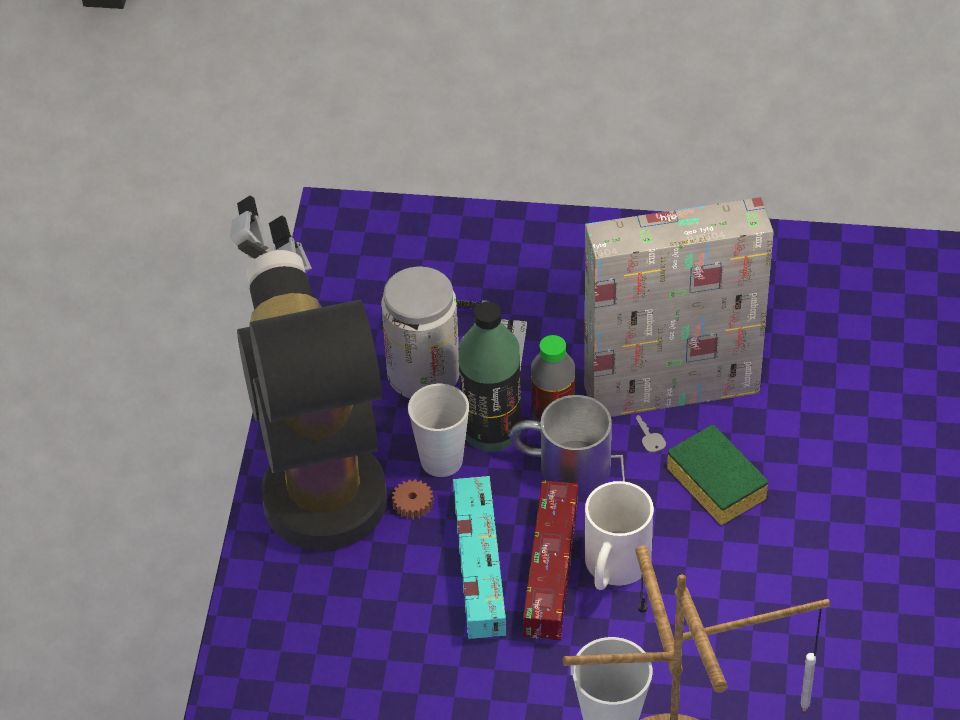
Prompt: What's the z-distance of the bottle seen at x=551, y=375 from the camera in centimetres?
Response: 299 centimetres

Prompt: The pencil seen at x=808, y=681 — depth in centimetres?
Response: 267 centimetres

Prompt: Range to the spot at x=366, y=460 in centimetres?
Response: 300 centimetres

